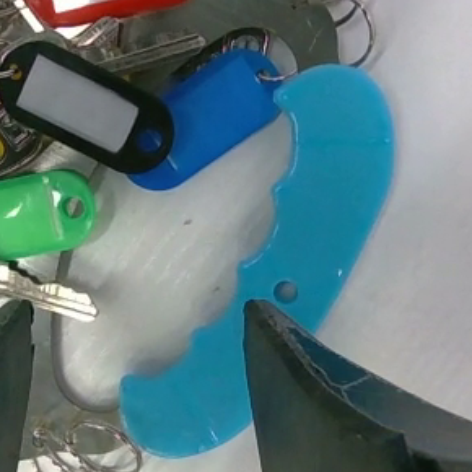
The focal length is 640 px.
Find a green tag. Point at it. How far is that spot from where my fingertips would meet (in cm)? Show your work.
Where the fingertips would meet: at (138, 311), depth ~ 14.9 cm
Green tag: at (36, 214), depth ~ 17.3 cm
Forward = object depth - fingertip depth = 17.3 - 14.9 = 2.4 cm
Right of the fingertips ~ -2.8 cm
Down from the fingertips ~ -2.4 cm
Distance = sqrt(forward**2 + right**2 + down**2) = sqrt(2.4**2 + (-2.8)**2 + (-2.4)**2) = 4.4 cm
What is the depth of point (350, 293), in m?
0.173
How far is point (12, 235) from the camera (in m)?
0.174
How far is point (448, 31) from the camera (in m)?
0.164
